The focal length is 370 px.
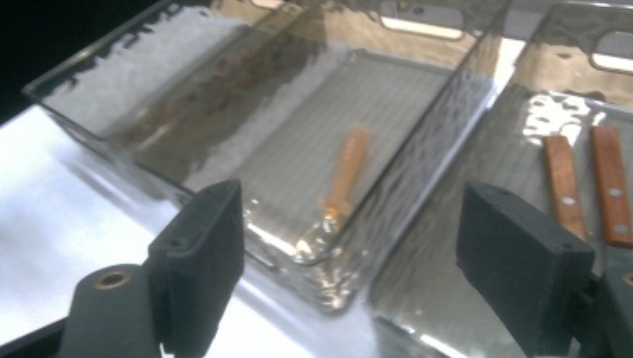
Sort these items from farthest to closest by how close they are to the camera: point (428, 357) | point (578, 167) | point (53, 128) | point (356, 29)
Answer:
point (53, 128)
point (356, 29)
point (578, 167)
point (428, 357)

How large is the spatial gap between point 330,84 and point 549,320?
32.6cm

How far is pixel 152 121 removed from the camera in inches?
10.86

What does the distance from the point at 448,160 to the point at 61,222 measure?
1.097 ft

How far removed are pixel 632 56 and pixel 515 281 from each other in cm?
27.1

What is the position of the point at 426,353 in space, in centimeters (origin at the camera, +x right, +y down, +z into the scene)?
(4.3, 6.9, 14.3)

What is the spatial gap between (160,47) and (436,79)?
12.00 inches

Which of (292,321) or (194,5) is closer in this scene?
(292,321)

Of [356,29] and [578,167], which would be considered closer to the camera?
[578,167]

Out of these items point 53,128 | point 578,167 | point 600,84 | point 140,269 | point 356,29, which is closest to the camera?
point 140,269

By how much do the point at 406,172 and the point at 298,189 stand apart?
101 mm

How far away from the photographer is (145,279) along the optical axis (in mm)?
64

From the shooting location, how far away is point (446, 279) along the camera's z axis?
0.223 meters

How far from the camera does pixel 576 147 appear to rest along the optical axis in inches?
10.43

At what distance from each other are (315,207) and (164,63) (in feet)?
0.919

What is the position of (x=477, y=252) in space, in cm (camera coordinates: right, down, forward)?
(4.0, 1.9, 9.1)

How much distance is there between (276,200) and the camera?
0.946 ft

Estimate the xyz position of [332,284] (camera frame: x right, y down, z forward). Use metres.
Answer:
(0.008, 0.056, 0.192)

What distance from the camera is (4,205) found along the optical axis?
0.351m

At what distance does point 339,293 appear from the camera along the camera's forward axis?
0.670ft

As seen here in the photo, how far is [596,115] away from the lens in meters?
0.279

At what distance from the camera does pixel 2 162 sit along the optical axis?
39.8 centimetres

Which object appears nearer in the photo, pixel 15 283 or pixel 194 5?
pixel 15 283
